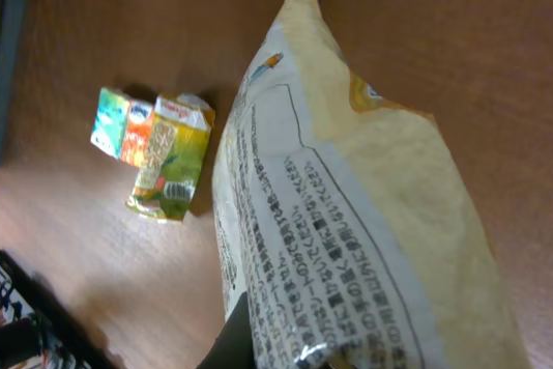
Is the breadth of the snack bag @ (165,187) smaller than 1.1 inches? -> No.
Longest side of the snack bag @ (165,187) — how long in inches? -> Around 5.1 inches, longest side.
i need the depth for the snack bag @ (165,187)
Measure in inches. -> Close to 13.8 inches.
